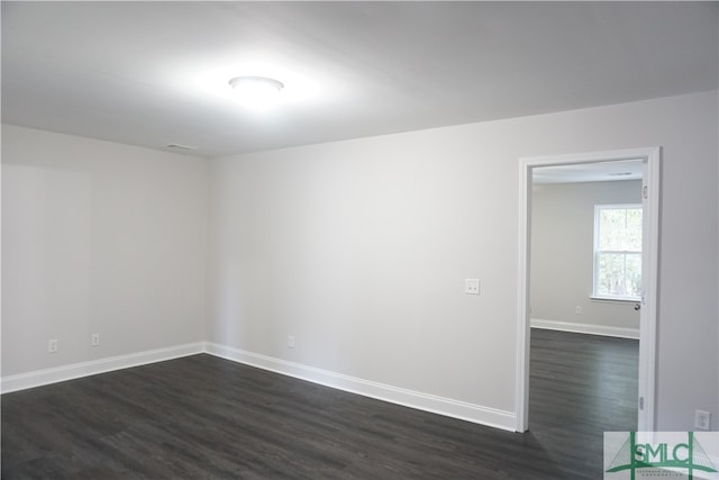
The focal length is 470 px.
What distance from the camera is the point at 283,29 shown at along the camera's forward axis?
6.87 feet

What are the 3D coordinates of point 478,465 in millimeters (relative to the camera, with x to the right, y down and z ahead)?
(770, 1468, 3023)

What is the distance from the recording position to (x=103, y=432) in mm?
3465

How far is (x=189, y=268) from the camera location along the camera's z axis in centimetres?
581

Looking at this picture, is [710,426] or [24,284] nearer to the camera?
[710,426]

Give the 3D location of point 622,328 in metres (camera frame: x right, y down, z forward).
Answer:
(4.19, 1.41, 7.40)

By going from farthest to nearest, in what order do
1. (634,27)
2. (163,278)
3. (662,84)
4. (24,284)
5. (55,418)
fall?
(163,278)
(24,284)
(55,418)
(662,84)
(634,27)

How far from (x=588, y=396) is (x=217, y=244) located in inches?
175

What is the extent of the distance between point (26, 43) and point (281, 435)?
2.90 meters

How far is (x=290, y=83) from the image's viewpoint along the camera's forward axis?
284 cm

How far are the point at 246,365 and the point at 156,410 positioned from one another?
1488mm

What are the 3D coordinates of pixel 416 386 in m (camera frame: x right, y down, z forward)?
(0.50, 1.29, 4.10)

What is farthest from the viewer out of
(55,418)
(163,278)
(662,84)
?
(163,278)

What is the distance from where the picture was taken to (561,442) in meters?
3.42

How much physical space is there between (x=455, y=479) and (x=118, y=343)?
3960mm

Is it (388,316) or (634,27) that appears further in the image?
(388,316)

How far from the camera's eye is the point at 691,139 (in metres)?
2.96

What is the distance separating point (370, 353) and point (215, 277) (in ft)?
8.13

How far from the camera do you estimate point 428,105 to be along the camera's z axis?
10.8 ft

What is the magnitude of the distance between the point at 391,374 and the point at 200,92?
9.34 feet

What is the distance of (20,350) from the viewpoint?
437cm

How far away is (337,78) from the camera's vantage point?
2.73m

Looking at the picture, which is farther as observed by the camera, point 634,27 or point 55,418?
point 55,418
